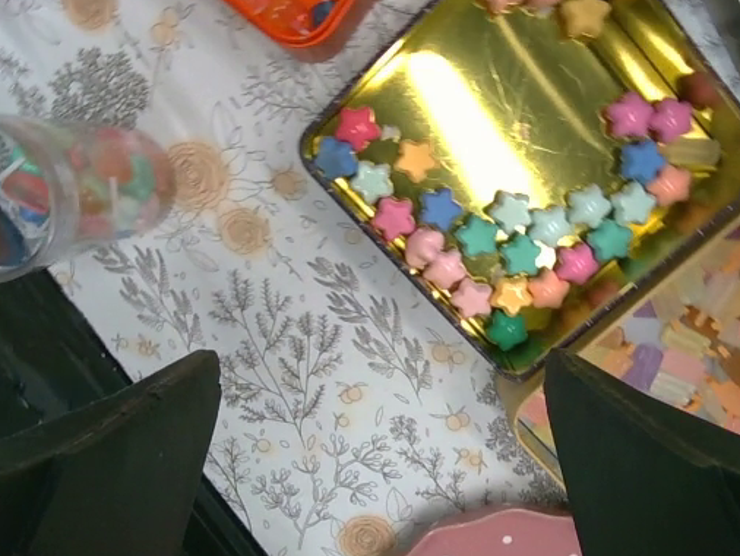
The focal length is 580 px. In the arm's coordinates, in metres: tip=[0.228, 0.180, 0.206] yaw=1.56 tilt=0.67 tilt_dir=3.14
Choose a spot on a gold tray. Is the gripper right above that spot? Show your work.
Gold tray: at (506, 98)
Going straight down, the gripper lands at: (389, 258)
Error right in the image ≈ 0.063 m
Error up in the image ≈ 0.088 m
Image right, in the arm's axes = (cos(yaw), sin(yaw)) = (cos(1.56), sin(1.56)) = (0.011, 1.000)
Image up, in the arm's axes = (-sin(yaw), cos(yaw)) = (-1.000, 0.011)
Move = error right · image right + error up · image up = 0.063 · (0.011, 1.000) + 0.088 · (-1.000, 0.011) = (-0.087, 0.064) m
Target = tip + move = (0.228, 0.180) + (-0.087, 0.064) = (0.141, 0.244) m
Distance to move = √((-0.087)² + 0.064²) = 0.108 m
Lined up (within 0.02 m)? 0.108 ≥ 0.02, so no
